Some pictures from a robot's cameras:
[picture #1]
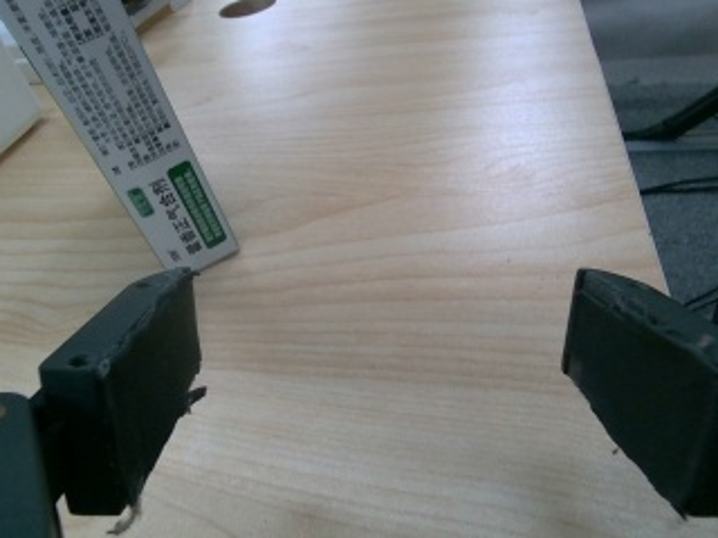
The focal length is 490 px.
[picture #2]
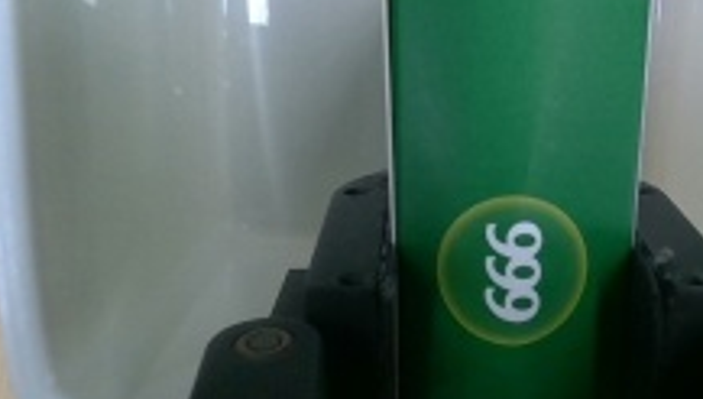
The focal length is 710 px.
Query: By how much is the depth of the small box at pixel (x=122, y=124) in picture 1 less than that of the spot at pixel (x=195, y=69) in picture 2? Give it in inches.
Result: 4.1
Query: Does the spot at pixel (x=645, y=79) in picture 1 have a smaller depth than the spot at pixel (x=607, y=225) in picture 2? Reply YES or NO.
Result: NO
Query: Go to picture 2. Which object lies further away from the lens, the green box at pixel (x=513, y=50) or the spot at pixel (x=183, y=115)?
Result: spot at pixel (x=183, y=115)
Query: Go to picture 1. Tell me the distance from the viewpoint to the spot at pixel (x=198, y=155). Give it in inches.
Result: 9.6
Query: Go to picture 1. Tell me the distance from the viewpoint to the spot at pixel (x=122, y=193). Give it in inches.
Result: 5.9
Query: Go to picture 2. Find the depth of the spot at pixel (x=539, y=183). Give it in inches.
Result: 3.1
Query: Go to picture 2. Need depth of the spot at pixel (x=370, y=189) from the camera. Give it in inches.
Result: 4.3
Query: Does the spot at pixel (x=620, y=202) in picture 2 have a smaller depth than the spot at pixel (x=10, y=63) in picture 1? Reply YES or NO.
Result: YES
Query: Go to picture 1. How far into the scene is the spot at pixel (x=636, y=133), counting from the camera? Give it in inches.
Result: 48.4
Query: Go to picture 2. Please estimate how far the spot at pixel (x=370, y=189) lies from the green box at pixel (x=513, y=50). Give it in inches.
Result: 1.6
